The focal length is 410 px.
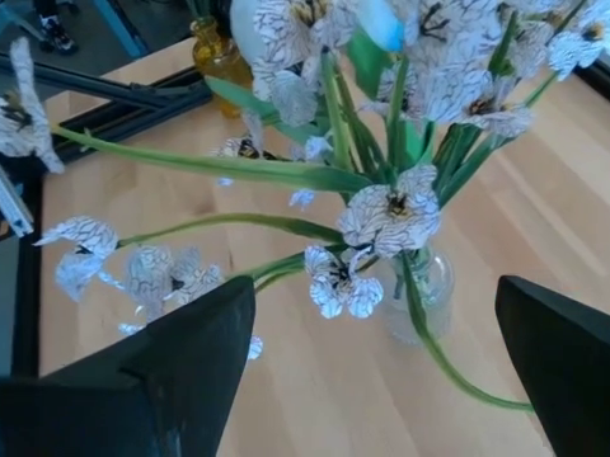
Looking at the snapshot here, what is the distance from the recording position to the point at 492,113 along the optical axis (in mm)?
169

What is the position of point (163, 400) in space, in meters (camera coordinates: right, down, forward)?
(-0.021, 0.025, 0.063)

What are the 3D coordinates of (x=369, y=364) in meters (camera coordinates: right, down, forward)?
(0.060, 0.127, 0.382)

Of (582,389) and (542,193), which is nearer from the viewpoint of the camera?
(582,389)

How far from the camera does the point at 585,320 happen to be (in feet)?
0.24

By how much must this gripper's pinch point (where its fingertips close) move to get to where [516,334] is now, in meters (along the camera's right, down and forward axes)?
(0.031, 0.008, -0.014)

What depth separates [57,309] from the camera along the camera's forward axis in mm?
517

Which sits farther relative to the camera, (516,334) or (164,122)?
(164,122)

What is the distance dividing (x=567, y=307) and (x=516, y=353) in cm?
2.1

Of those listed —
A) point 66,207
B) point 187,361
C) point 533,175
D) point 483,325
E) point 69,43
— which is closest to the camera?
point 187,361

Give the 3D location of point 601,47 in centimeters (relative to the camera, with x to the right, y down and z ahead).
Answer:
(12.9, -7.9, 16.8)

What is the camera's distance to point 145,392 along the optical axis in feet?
0.19

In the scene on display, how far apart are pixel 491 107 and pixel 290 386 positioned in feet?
1.03

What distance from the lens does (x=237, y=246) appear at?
1.625 ft

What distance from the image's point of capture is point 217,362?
0.267 feet

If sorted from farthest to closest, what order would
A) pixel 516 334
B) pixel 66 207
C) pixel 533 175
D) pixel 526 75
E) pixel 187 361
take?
pixel 66 207 → pixel 533 175 → pixel 526 75 → pixel 516 334 → pixel 187 361

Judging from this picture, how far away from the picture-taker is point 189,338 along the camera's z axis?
0.07 m

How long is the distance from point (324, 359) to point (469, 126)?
0.28 metres

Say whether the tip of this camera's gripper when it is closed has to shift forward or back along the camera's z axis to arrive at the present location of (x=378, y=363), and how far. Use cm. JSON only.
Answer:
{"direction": "forward", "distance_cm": 27.2}

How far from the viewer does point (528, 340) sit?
8.9 cm

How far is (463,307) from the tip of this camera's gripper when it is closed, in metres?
0.31

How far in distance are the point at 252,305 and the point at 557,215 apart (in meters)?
0.41

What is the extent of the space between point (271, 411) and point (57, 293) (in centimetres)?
32.0

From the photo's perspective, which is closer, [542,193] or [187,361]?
[187,361]

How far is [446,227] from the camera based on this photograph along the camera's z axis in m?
0.43

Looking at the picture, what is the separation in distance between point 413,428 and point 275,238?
0.25 meters

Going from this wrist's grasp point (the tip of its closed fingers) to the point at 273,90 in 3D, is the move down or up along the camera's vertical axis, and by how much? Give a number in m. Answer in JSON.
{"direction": "up", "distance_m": 0.077}
